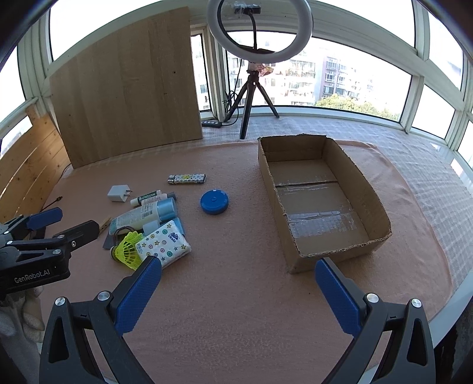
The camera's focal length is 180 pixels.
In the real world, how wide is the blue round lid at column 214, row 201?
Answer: 2.0 in.
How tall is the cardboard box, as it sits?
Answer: 2.6 in.
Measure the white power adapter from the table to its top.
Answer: 0.9 in.
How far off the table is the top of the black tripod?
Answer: 6.6 in.
